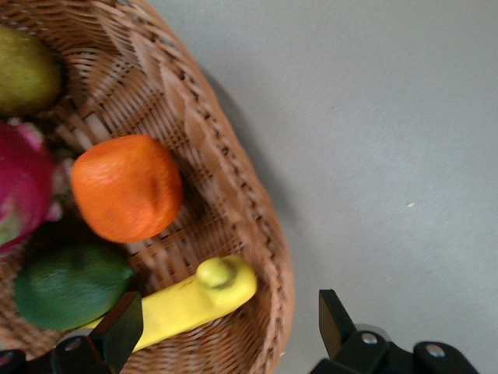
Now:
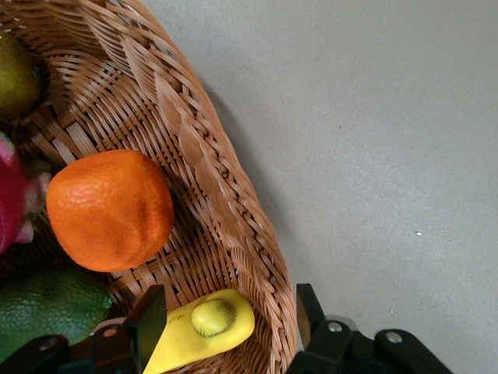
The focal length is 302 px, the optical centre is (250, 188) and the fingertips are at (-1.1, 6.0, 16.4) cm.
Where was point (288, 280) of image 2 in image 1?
[284, 244]
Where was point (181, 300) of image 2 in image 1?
[192, 272]
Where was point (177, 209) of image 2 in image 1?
[186, 189]
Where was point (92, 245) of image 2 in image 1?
[111, 216]
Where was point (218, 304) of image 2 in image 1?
[221, 261]
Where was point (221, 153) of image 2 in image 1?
[221, 131]
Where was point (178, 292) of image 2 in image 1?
[189, 265]
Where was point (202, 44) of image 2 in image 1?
[203, 36]
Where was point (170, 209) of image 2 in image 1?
[178, 185]
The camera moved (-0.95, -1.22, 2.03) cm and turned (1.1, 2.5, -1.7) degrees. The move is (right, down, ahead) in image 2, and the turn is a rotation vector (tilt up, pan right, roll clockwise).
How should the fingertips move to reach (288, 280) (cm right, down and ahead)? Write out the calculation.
Match in image 1: (284, 244)
Lens distortion: small
Without the rotation = (284, 244) rotated by (-1.1, -2.5, 1.7) degrees = (269, 251)
Shift in y = 251 − 280 = -29 px
Pixels from centre = 251 − 188 = 63 px
Depth = (focal length × move down − pixels from centre × move ahead) / shift = (302 × (-1.22) − 63 × 2.03) / (-29) = (-368.44 − 127.89) / (-29) = -496.33 / (-29) = 17.1 cm
Right of the camera = (x − centre x) × depth / focal length = (288 − 250) × 17.1 / 302 = 2.2 cm
Down from the camera = (y − centre y) × depth / focal length = (280 − 188) × 17.1 / 302 = 5.2 cm
Offset = (right, down, depth) − fingertips = (2.2, 5.2, 17.1) − (-1.1, 6.0, 16.4) = (3.3, -0.8, 0.7) cm
Between the fingers? maybe
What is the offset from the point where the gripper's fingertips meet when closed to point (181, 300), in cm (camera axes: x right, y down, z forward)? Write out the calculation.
Match in image 1: (192, 272)
Lens distortion: small
Without the rotation = (192, 272) rotated by (-1.1, -2.5, 1.7) degrees = (175, 277)
Shift in y = 277 − 300 = -23 px
Pixels from centre = 277 − 188 = 89 px
Depth = (focal length × move down − pixels from centre × move ahead) / shift = (302 × (-1.22) − 89 × 2.03) / (-23) = (-368.44 − 180.67) / (-23) = -549.11 / (-23) = 23.9 cm
Right of the camera = (x − centre x) × depth / focal length = (181 − 250) × 23.9 / 302 = -5.5 cm
Down from the camera = (y − centre y) × depth / focal length = (300 − 188) × 23.9 / 302 = 8.9 cm
Offset = (right, down, depth) − fingertips = (-5.5, 8.9, 23.9) − (-1.1, 6.0, 16.4) = (-4.4, 2.9, 7.5) cm
Between the fingers? no
